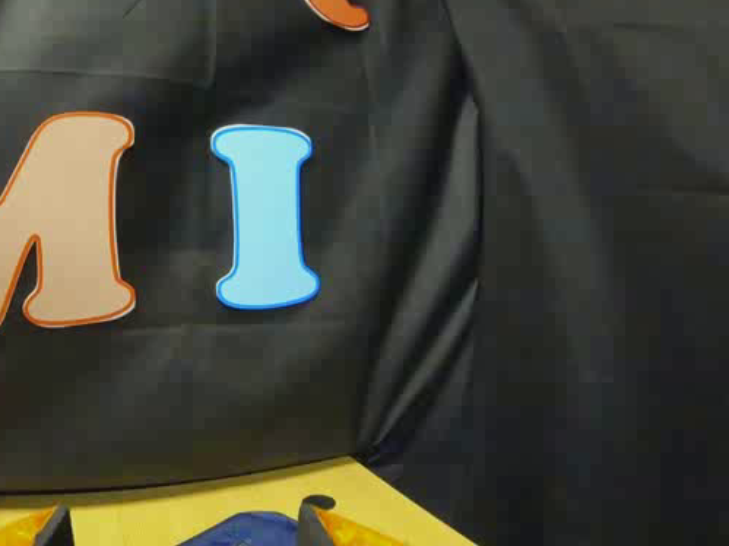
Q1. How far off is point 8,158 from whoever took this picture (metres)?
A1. Point 8,158 sits 0.41 m from the camera.

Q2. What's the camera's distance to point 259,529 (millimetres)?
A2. Point 259,529 has a depth from the camera of 485 mm.

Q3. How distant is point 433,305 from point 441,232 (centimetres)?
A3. The real-world distance between point 441,232 and point 433,305 is approximately 16 cm.

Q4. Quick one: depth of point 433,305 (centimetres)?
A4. The estimated depth of point 433,305 from the camera is 90 cm.

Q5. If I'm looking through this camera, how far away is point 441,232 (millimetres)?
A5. Seen from the camera, point 441,232 lies at a depth of 929 mm.

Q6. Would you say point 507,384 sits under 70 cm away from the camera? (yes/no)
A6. No.

